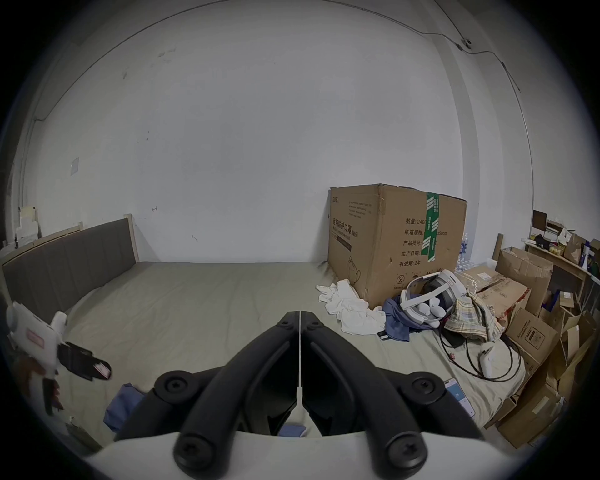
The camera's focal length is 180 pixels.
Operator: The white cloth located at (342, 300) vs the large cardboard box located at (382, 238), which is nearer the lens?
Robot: large cardboard box
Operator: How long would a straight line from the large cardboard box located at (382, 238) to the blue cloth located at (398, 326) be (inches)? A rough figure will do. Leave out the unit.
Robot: 13
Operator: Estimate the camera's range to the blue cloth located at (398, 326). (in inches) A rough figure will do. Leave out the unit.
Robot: 20
